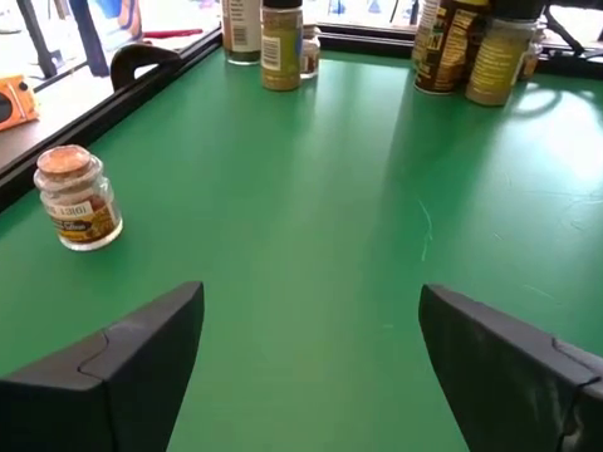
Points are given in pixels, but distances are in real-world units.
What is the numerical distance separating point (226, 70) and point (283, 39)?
10.6 centimetres

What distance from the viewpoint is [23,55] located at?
101.74 inches

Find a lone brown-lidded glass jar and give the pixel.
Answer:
(79, 199)

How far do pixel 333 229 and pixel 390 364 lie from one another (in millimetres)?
105

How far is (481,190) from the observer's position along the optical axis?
32.6 cm

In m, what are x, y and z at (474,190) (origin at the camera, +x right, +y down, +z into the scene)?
(0.134, -0.028, 0.326)

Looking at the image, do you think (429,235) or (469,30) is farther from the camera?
(469,30)

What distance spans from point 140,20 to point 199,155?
9.866 ft

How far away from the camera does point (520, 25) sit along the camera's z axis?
0.390 meters

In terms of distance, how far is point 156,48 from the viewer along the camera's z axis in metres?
0.456

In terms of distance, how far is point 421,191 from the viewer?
0.322 meters

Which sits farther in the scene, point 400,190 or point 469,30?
point 469,30

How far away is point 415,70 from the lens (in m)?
0.480

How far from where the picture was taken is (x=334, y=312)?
23.1 centimetres

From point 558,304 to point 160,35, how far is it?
3320mm

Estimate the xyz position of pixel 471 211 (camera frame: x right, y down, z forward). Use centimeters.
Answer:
(12.4, -1.0, 30.5)

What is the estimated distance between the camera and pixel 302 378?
0.200 metres

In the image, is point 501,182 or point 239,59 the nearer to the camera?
point 501,182
